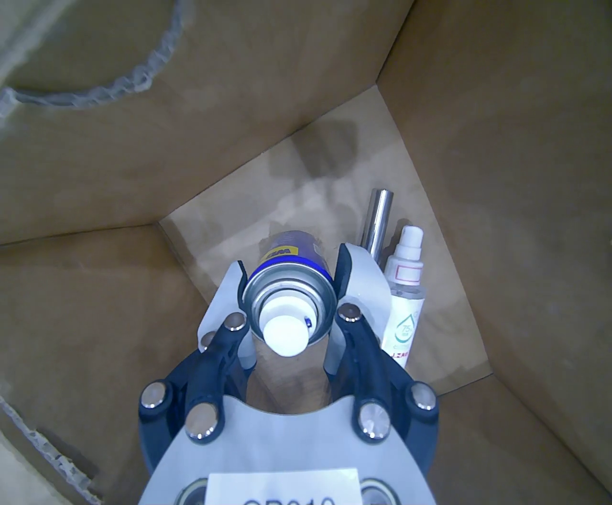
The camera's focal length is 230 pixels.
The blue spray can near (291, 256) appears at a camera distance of 10.3 cm.
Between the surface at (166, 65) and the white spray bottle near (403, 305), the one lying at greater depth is the white spray bottle near (403, 305).
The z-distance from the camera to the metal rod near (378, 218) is 18.2 cm.
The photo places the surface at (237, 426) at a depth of 6.0 cm.
